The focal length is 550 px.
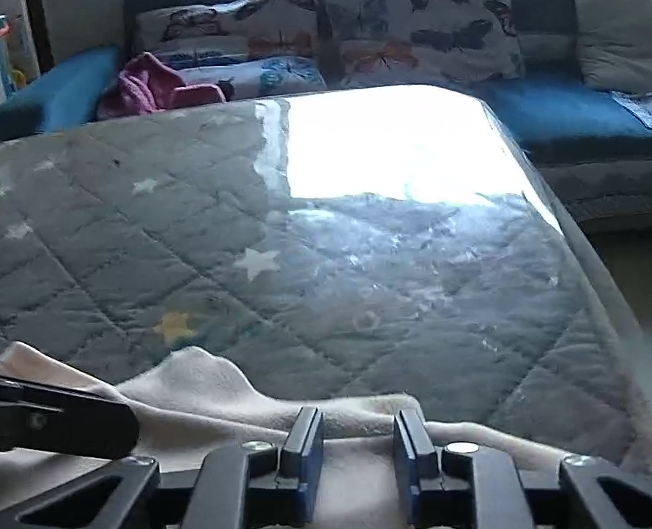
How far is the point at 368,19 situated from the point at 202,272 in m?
1.521

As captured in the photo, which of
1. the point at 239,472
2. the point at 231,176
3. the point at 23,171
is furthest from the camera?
the point at 23,171

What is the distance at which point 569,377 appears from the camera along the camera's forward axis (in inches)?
7.84

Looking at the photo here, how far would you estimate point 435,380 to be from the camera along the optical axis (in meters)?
0.207

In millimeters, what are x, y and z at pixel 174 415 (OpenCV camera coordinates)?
(-48, 47, 160)

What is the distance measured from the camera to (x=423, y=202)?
0.323 meters

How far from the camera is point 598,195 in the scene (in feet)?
4.206

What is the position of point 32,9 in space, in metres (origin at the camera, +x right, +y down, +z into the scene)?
(-1.126, -0.978, 1.686)

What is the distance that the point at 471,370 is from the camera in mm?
209

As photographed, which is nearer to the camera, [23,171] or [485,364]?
[485,364]

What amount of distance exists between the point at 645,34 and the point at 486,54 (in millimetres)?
601

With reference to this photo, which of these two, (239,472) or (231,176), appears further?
(231,176)

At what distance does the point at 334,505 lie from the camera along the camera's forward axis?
138 mm

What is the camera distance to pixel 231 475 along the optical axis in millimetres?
84

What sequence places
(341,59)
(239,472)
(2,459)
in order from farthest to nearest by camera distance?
(341,59), (2,459), (239,472)

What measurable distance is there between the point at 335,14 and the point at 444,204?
58.06 inches

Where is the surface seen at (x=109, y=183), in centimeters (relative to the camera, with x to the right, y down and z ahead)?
(-16.5, -6.3, 38.8)

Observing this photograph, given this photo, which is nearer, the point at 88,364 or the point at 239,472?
the point at 239,472

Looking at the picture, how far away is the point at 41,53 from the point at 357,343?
210.9cm

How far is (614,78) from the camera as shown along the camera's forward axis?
1514 millimetres

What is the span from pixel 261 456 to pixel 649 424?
157 millimetres

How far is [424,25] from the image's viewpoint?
5.145 ft

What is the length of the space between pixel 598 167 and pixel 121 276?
127.0 cm
